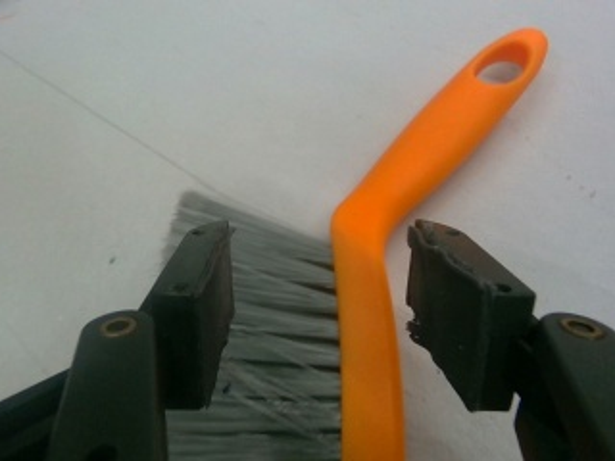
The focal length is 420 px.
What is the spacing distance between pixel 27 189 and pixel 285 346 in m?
0.15

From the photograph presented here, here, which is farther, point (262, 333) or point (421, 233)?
point (262, 333)

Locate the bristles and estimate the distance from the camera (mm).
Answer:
(281, 325), 130 mm

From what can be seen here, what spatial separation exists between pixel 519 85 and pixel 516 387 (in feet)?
0.40

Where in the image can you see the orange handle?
(393, 218)

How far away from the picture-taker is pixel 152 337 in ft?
0.21

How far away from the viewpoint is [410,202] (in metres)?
0.14

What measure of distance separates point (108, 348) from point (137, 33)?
21.1cm

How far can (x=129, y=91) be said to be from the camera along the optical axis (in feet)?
0.66

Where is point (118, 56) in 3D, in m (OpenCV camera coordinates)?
(-0.100, -0.092, 0.213)

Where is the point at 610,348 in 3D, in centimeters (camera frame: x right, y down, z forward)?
(4.4, 1.7, 6.3)

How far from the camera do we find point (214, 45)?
207 millimetres

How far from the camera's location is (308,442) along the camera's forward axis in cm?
10.8

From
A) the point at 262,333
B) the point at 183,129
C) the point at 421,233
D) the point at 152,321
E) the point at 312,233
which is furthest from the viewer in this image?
the point at 183,129

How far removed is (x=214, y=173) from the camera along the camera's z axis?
174 millimetres

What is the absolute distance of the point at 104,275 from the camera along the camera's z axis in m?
0.16

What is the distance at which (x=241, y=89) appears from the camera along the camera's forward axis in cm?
19.2

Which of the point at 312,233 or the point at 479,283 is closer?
the point at 479,283

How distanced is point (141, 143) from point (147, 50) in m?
0.06
